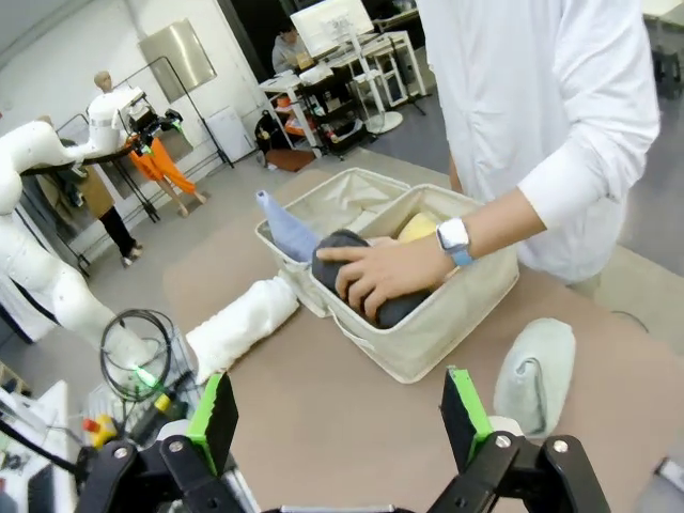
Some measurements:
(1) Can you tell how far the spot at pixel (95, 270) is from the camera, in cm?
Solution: It's 382.6 cm away.
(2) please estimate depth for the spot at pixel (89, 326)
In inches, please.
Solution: 32.6 in or so.
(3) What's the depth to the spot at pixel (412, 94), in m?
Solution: 3.684 m, roughly.
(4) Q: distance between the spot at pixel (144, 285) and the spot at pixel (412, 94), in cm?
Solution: It's about 315.4 cm.
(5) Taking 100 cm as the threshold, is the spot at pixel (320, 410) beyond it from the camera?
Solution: Nope.
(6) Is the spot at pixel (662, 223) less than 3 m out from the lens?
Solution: Yep.
